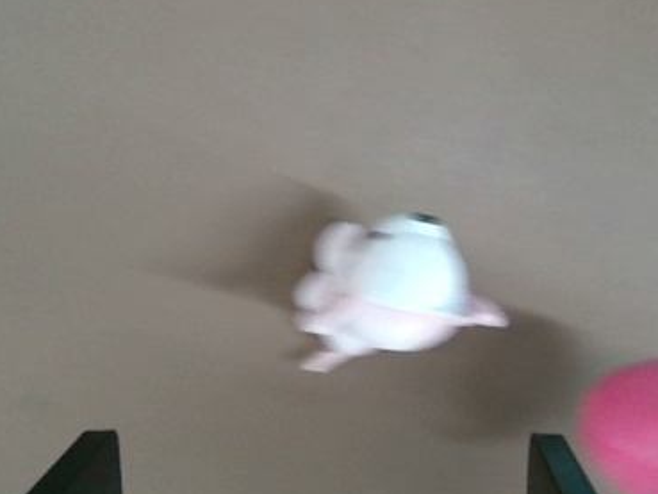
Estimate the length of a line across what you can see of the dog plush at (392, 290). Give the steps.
Actual size ~ 10.4 cm
Endpoints: (378, 223), (406, 349)
Size in pixels = sqrt((406 - 378)**2 + (349 - 223)**2) = 129 px
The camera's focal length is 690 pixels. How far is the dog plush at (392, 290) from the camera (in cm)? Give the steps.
Distance = focal length * actual size / size in pixels = 690 * 10.4 / 129 = 55.6 cm
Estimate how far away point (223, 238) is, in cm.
63.2
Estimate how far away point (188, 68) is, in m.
0.595
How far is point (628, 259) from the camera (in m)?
0.797
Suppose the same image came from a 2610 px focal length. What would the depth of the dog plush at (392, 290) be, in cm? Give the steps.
Distance = focal length * actual size / size in pixels = 2610 * 10.4 / 129 = 210.4 cm
